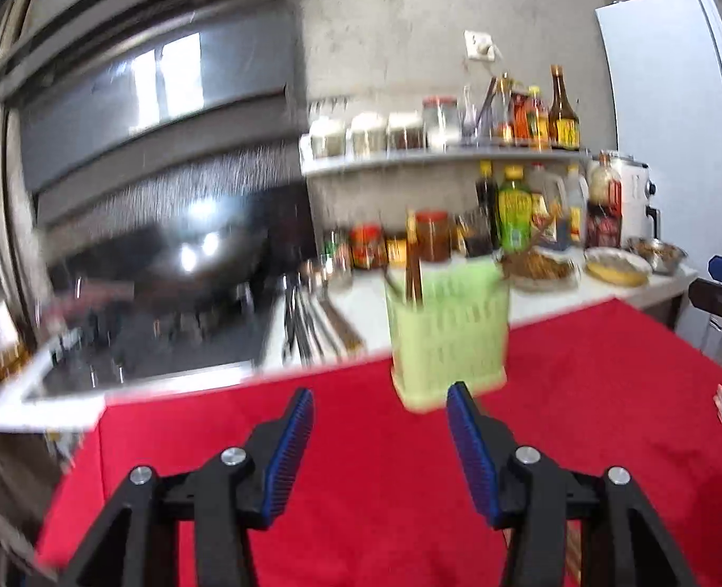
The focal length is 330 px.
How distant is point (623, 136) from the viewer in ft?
2.540

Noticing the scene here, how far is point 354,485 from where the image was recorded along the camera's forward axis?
274 mm

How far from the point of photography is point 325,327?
590 millimetres

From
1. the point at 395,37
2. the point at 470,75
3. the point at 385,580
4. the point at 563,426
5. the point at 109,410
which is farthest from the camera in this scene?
the point at 470,75

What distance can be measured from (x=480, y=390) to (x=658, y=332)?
0.373 m

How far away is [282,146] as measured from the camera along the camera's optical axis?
74.4cm

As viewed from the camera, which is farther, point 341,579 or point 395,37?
point 395,37

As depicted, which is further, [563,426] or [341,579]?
[563,426]

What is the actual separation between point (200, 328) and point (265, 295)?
208 mm

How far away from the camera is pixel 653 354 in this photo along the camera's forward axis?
343 mm

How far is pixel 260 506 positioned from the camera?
6.0 cm

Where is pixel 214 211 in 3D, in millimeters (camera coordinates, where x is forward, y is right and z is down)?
(774, -385, -218)

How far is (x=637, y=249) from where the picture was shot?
64.1cm

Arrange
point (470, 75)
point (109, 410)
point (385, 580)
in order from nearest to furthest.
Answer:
1. point (385, 580)
2. point (109, 410)
3. point (470, 75)

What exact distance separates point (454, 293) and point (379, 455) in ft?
0.723

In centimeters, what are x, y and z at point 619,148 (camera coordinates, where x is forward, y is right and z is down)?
(81.3, 91.9, -55.3)

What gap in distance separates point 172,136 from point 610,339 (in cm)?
102.1

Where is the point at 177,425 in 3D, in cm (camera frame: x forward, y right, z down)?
(37.2, -25.9, 17.7)

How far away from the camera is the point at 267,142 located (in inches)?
28.79

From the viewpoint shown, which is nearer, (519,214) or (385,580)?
(385,580)

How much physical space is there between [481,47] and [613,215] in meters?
0.600

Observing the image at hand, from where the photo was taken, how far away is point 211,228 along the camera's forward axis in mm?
789

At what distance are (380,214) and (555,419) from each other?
0.671 meters
